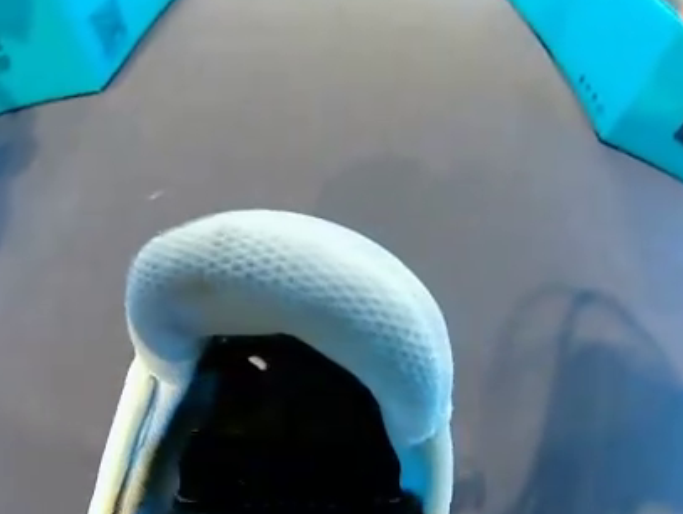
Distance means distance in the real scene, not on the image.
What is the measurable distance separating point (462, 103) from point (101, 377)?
0.892ft

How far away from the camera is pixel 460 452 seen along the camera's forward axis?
0.435 feet

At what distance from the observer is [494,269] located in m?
0.170

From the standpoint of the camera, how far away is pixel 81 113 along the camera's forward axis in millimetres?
195

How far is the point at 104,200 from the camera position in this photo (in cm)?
16.6

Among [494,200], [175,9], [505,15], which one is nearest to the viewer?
[494,200]

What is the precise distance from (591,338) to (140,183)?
0.885 ft

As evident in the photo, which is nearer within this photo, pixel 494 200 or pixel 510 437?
pixel 510 437

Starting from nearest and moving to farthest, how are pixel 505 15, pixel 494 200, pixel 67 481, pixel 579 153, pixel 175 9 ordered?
pixel 67 481 < pixel 494 200 < pixel 579 153 < pixel 175 9 < pixel 505 15

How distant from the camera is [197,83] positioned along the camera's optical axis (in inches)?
8.29

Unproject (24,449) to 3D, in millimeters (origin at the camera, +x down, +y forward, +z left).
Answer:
(98, 104, 157)

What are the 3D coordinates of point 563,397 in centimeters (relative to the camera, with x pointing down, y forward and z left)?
(6.9, 14.6, -11.7)

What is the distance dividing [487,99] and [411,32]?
9.5 centimetres

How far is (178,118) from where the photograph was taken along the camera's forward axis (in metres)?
0.195

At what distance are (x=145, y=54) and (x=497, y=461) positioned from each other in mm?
364

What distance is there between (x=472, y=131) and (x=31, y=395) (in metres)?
0.300

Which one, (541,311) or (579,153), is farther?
(579,153)

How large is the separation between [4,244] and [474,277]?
0.913 feet

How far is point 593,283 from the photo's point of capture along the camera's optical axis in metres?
0.175

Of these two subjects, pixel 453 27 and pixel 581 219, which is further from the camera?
pixel 453 27

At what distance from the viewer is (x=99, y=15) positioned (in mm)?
170

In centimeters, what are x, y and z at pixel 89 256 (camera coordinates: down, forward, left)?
(-0.2, 15.1, 13.1)

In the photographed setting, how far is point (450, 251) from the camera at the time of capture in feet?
0.564
